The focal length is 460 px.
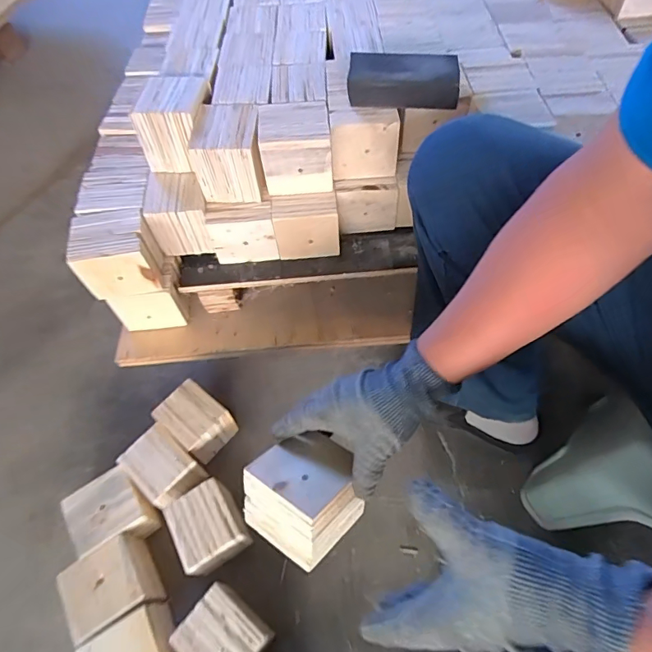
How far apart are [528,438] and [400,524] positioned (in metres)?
0.236

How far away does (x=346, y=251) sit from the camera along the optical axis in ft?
2.338

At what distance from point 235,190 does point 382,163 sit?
0.209 metres

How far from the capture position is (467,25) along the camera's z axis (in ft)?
2.288

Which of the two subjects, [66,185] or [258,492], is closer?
[258,492]

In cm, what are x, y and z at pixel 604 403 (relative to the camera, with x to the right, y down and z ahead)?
(43.6, 11.9, 70.0)

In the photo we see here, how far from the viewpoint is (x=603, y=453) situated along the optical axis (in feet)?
1.765

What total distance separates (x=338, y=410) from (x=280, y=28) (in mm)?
628

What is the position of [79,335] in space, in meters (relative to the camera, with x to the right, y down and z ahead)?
(-0.470, 0.014, 0.921)

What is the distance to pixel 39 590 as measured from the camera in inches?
29.32

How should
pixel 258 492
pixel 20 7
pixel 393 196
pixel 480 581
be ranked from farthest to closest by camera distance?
pixel 20 7 > pixel 393 196 > pixel 258 492 > pixel 480 581

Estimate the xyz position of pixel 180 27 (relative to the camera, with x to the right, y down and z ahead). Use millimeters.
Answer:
(-228, -472, 720)

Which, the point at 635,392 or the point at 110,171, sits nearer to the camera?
the point at 635,392

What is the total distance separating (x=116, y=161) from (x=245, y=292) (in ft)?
0.871

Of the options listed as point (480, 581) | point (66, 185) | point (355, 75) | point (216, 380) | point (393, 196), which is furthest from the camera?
point (66, 185)

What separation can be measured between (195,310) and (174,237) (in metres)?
0.129

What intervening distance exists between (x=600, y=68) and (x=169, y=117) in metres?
0.604

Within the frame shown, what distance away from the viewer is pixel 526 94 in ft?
1.960

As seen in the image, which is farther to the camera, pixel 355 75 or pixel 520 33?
pixel 520 33

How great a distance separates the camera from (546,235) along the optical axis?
35.5 centimetres

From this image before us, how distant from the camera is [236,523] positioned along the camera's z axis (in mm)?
673

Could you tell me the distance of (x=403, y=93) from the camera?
1.878 feet

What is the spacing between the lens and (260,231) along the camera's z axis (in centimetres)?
65.9
